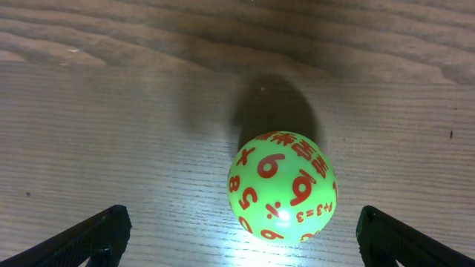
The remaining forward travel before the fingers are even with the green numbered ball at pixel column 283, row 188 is 24 mm.
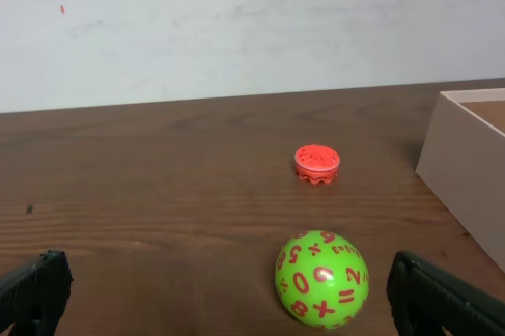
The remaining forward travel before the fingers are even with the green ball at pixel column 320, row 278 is 85 mm.
